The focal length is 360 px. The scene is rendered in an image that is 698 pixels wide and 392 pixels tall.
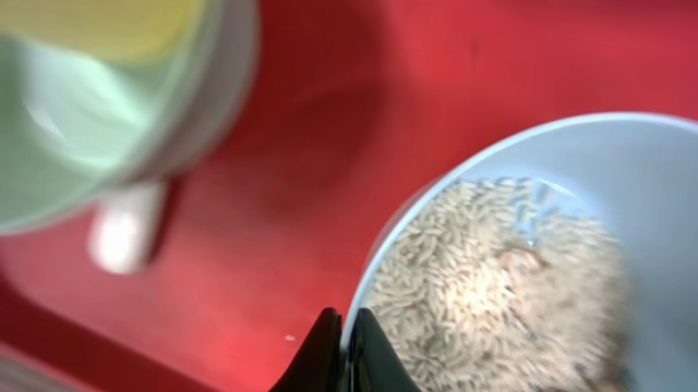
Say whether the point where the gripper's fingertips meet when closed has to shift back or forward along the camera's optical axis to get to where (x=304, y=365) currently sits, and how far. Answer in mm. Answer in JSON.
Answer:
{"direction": "back", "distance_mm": 32}

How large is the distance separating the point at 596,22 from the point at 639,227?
0.064 metres

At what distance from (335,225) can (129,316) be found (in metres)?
0.091

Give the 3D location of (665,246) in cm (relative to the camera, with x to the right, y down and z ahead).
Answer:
(9.6, 1.6, 10.5)

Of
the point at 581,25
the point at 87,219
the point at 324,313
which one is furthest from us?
the point at 87,219

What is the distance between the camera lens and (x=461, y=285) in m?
0.110

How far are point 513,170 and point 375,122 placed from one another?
46 millimetres

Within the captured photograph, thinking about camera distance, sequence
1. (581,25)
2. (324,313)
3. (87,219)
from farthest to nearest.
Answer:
(87,219) > (581,25) > (324,313)

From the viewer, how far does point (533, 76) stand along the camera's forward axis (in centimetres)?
11.2

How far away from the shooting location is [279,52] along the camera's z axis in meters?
0.118

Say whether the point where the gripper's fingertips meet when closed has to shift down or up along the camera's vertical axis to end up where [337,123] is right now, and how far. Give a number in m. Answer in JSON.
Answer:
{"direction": "up", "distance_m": 0.059}

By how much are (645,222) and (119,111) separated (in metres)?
0.168

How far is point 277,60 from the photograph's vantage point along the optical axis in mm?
119

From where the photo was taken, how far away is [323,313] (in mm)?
87

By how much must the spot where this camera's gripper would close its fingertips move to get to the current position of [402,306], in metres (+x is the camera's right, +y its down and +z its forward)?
(0.018, 0.000, 0.014)

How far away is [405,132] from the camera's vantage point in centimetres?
11.9

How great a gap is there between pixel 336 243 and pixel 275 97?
0.055m

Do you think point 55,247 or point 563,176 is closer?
point 563,176

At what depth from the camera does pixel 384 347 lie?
0.228ft

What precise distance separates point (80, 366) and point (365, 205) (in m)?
0.135

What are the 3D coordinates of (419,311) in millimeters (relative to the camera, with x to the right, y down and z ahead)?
(23, 36, 110)

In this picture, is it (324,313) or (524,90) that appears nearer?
(324,313)

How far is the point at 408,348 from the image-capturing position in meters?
0.110

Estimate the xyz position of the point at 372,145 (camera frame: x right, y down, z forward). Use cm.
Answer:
(0.9, -1.7, 12.0)

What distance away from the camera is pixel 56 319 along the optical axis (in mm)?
143

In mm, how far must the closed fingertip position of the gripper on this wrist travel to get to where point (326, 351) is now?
27
